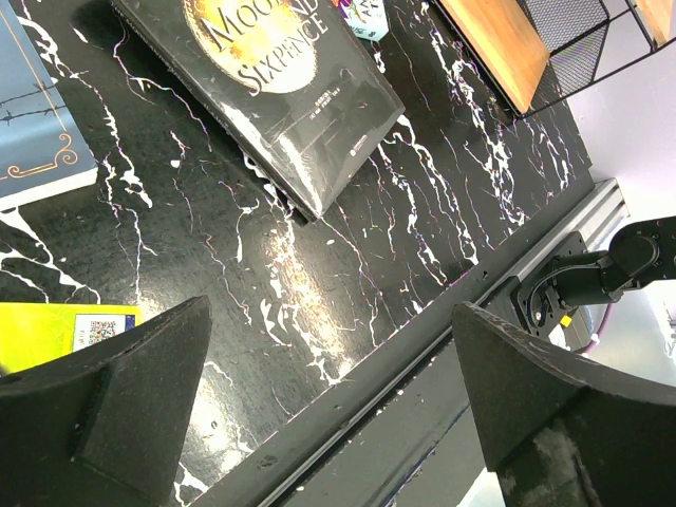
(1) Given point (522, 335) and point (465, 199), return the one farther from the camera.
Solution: point (465, 199)
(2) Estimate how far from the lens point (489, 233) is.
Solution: 46.8 cm
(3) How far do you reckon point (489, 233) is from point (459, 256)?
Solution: 6.3 cm
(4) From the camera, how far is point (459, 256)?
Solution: 43.2 cm
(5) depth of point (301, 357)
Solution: 30.7 cm
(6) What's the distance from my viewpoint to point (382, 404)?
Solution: 34.2 cm
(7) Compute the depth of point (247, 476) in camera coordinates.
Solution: 27.4 cm
